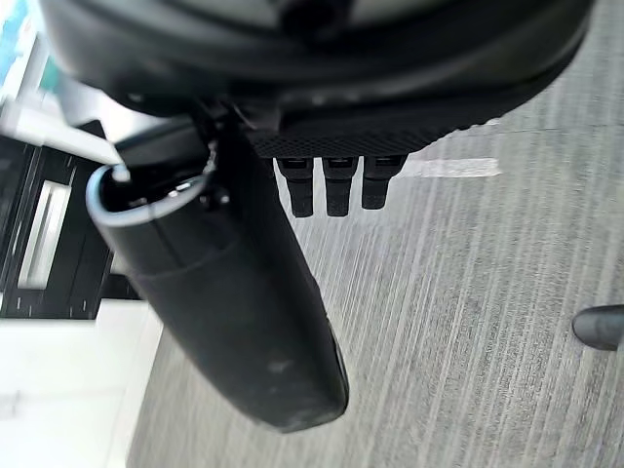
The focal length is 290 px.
Prompt: In this image, which is closer: the surface at x=33, y=250 or the surface at x=408, y=429? Return JSON.
Response: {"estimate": "surface at x=408, y=429"}

Prompt: How much distance separates the camera from the surface at x=396, y=201? Use centimeters. Return JSON.
Response: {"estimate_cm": 77.4}

Prompt: what is distance of the surface at x=609, y=33 to the camera
Use centimeters. Return JSON.
Response: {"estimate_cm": 53.2}

